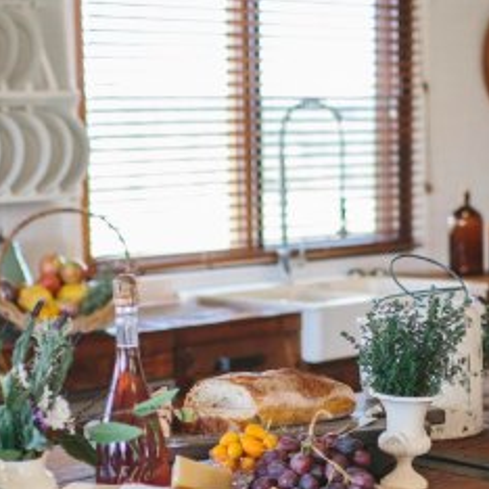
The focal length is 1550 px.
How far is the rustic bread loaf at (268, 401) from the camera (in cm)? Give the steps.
Opposite edges: (181, 407), (355, 392)
Physical size ≈ 32.8 cm
Size in pixels = √((355 - 181)² + (407 - 392)²) = 175 px
Distance = focal length · physical size / size in pixels = 1550 · 32.8 / 175 = 290.5 cm
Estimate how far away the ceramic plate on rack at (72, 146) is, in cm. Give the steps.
Opposite edges: (67, 113), (69, 192)
Physical size ≈ 27.1 cm
Size in pixels = √((69 - 67)² + (192 - 113)²) = 79 px
Distance = focal length · physical size / size in pixels = 1550 · 27.1 / 79 = 531.7 cm
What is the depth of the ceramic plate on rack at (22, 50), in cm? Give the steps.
Opposite edges: (22, 13), (21, 87)
Physical size ≈ 25.2 cm
Size in pixels = √((22 - 21)² + (87 - 13)²) = 74 px
Distance = focal length · physical size / size in pixels = 1550 · 25.2 / 74 = 527.8 cm
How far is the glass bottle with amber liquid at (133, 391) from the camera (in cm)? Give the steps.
Opposite edges: (132, 273), (127, 483)
Physical size ≈ 33.9 cm
Size in pixels = √((132 - 127)² + (483 - 273)²) = 210 px
Distance = focal length · physical size / size in pixels = 1550 · 33.9 / 210 = 250.2 cm
